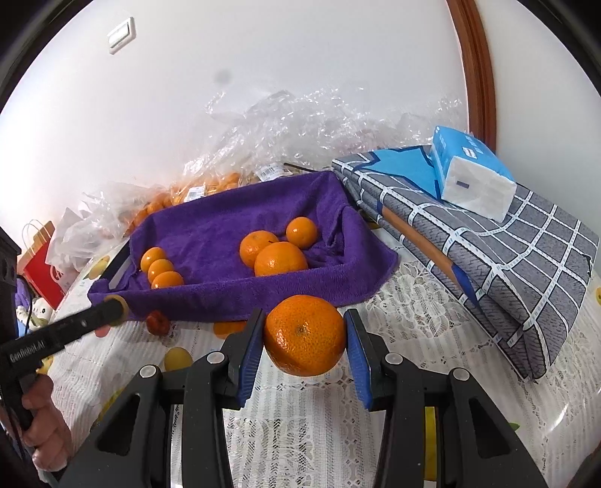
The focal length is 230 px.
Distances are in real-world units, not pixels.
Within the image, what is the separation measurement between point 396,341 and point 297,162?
12.54 inches

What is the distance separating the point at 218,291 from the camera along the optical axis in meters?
0.167

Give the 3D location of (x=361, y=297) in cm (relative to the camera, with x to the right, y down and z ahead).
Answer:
(4.3, 3.2, 17.0)

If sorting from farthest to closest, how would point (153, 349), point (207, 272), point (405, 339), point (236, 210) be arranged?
point (236, 210) > point (207, 272) > point (153, 349) > point (405, 339)

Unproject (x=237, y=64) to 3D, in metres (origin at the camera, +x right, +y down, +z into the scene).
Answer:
(-0.136, -0.392, 0.339)

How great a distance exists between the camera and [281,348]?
0.320 feet

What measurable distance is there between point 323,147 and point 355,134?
66mm

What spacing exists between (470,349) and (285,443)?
13.5 centimetres

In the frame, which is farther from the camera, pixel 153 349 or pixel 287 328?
pixel 153 349

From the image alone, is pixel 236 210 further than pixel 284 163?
No

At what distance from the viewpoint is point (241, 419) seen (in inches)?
4.63

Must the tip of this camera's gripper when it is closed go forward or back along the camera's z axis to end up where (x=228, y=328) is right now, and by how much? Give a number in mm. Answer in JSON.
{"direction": "forward", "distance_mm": 50}

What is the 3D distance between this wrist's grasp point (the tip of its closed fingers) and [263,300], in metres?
0.051

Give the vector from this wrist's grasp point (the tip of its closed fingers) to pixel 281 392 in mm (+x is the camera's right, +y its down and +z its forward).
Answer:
(-16, 52, 2)

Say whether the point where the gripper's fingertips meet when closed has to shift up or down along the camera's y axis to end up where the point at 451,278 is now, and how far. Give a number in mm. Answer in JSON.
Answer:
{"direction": "up", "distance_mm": 19}

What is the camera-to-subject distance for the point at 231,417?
0.391 feet

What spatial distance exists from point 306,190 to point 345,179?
5.3 cm

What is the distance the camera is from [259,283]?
0.163 metres

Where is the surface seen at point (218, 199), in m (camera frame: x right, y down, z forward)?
(-0.133, -0.088, 0.336)

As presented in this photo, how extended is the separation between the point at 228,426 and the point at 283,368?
0.228ft

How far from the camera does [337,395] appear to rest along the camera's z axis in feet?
0.403

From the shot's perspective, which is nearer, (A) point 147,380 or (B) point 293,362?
(A) point 147,380

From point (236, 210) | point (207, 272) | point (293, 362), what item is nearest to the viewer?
point (293, 362)

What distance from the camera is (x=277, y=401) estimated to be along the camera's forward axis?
12.6cm

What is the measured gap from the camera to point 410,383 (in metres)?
0.062

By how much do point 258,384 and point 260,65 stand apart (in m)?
0.520

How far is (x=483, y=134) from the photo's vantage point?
36.5cm
